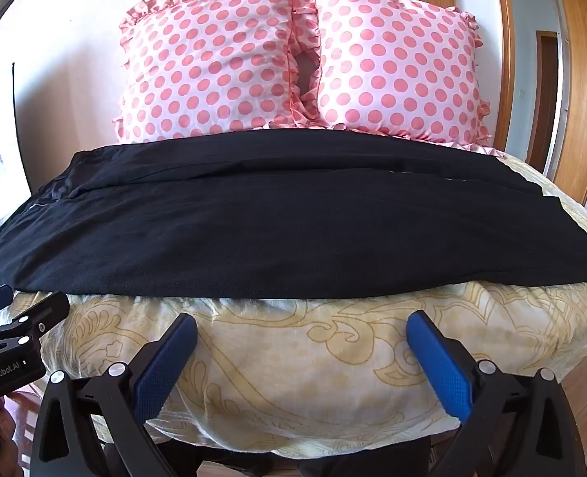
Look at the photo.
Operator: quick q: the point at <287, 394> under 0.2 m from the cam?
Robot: Yes.
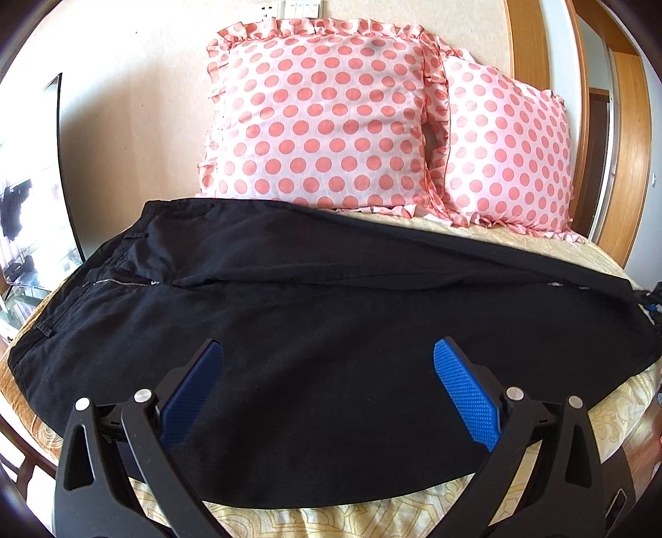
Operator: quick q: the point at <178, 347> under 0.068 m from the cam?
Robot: No.
